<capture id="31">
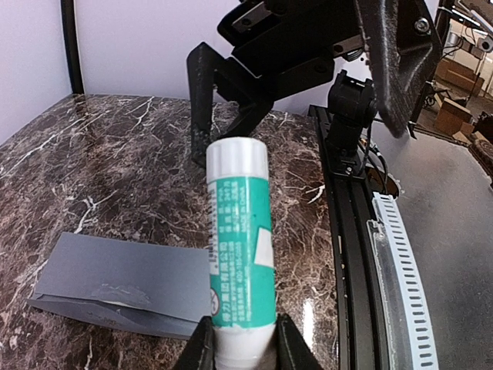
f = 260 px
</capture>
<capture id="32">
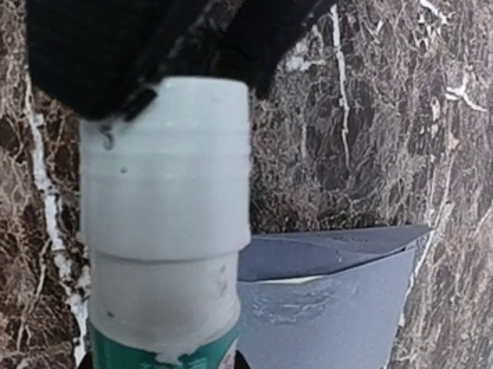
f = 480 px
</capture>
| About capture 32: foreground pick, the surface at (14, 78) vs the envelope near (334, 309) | surface at (14, 78) |
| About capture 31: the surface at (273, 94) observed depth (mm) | 180 |
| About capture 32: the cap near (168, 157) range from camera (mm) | 55 |
